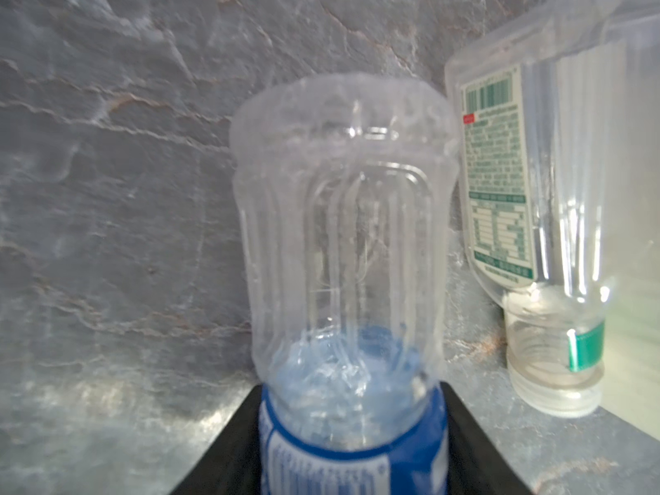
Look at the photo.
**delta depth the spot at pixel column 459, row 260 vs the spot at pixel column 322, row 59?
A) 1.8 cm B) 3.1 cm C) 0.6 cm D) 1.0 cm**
B)

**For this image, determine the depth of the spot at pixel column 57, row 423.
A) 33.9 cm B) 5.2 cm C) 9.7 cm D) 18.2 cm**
C)

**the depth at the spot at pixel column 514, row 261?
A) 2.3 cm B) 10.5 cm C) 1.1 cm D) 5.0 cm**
B)

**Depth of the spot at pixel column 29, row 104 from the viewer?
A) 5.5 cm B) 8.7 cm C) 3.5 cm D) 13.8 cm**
B)

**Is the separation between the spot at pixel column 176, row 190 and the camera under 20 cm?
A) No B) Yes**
B)

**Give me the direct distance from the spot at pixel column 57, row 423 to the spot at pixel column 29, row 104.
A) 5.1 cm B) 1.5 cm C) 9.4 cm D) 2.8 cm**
C)

